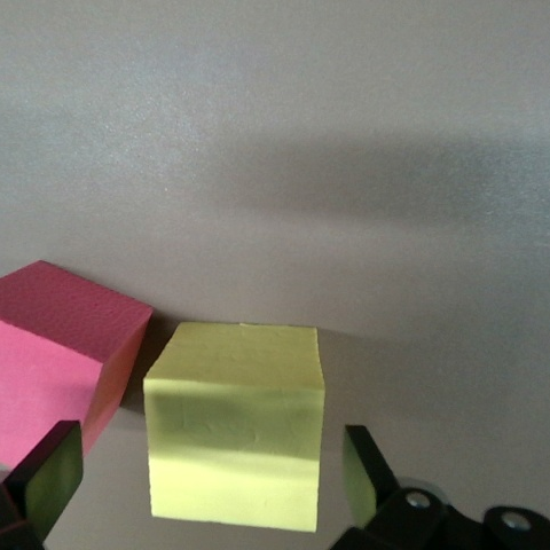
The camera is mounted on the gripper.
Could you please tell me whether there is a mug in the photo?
No, there isn't.
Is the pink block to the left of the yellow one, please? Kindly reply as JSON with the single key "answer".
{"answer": "yes"}
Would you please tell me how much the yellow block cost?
I'm sorry, but the price can't be told from the photo.
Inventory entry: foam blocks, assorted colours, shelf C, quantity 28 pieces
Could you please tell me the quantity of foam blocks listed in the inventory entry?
28 pieces
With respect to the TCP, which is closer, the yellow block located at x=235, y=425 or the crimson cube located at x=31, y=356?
The yellow block.
